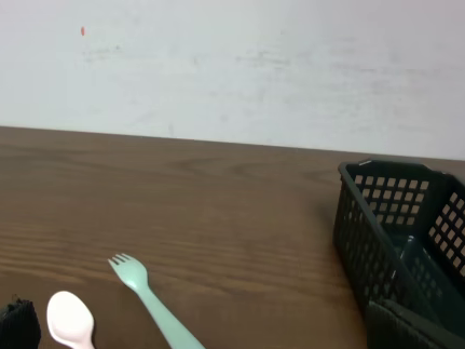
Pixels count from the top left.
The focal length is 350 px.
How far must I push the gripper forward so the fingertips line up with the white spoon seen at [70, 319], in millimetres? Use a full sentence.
Looking down the gripper's axis, the fingertips are behind the white spoon seen at [70, 319] by 136 millimetres.
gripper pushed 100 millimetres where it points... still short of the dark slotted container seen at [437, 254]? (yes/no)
yes
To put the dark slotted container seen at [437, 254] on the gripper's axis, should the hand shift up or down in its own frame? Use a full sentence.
For pointing at the dark slotted container seen at [437, 254], the required vertical shift in the gripper's frame is down.
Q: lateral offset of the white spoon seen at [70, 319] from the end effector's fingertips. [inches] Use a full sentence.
The off-center distance of the white spoon seen at [70, 319] from the gripper centerline is 4.0 inches to the left.
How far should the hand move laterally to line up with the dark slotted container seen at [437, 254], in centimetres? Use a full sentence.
I need to move sideways to line up with the dark slotted container seen at [437, 254], and the move is 25.3 centimetres to the right.
